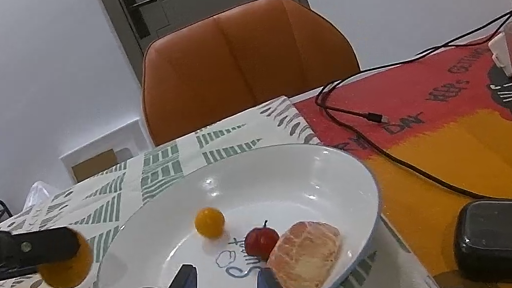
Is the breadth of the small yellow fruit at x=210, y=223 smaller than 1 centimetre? no
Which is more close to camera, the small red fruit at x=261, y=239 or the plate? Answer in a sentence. The nearer one is the small red fruit.
